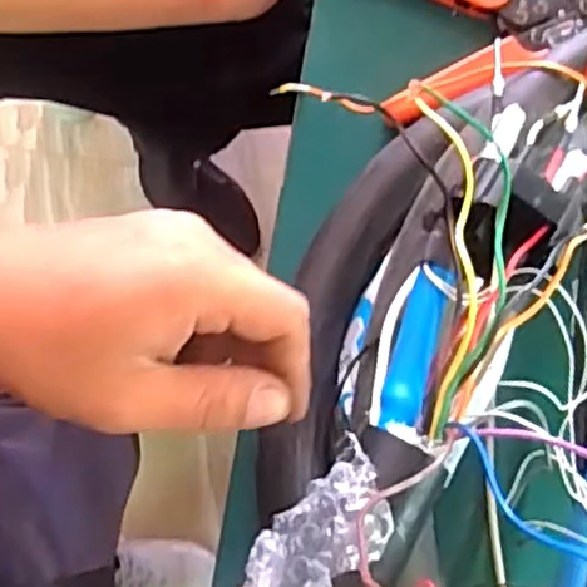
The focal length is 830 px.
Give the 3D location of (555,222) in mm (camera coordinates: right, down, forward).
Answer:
(111, -30, 348)

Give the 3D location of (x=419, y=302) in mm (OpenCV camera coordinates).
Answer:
(54, 4, 357)

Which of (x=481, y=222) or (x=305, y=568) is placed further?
(x=481, y=222)

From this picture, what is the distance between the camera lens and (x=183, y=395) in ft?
0.908

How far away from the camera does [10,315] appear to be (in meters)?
0.263

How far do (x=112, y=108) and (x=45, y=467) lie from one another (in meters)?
0.338

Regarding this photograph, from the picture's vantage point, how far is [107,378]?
26.7 cm

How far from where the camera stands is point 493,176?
1.161 feet

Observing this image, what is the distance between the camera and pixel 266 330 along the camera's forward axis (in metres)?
0.284

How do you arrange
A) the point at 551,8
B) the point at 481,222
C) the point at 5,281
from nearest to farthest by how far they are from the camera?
the point at 5,281, the point at 481,222, the point at 551,8

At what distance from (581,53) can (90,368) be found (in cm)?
31.2

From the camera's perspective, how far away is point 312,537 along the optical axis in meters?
0.309

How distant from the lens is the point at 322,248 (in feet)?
1.566

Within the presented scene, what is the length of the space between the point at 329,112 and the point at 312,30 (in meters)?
0.086

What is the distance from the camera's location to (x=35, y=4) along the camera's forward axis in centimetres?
57.0

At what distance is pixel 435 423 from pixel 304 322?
7.7 cm

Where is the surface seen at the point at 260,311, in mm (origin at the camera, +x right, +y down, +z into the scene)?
(-11, 6, 278)

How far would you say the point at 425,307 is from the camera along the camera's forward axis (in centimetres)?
35.5

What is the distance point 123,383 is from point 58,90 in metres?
0.486

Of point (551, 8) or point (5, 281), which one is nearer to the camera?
point (5, 281)

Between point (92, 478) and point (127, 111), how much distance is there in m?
0.327

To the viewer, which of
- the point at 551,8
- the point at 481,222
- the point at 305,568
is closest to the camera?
the point at 305,568
